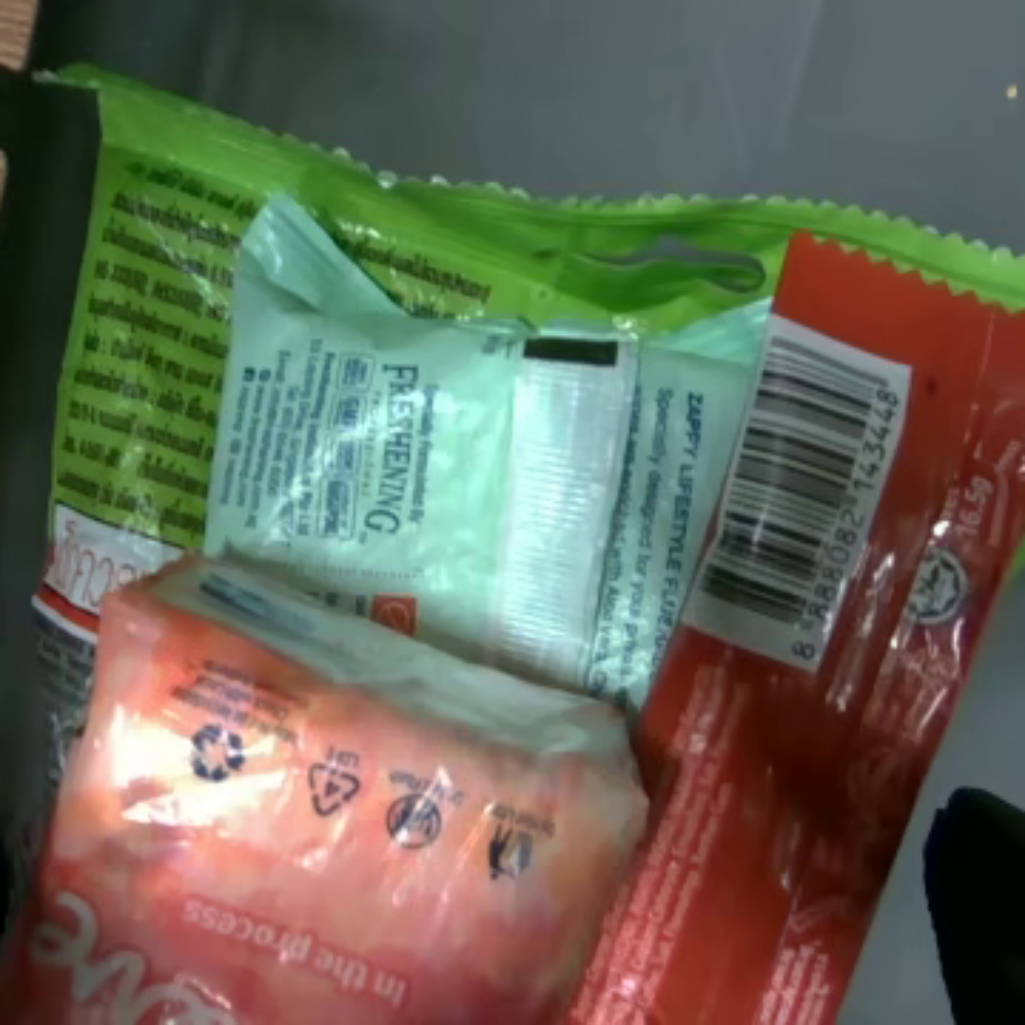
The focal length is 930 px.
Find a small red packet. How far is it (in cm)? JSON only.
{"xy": [921, 388], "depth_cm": 10.2}
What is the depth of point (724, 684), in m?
0.104
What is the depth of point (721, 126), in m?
0.139
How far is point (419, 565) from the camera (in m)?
0.112
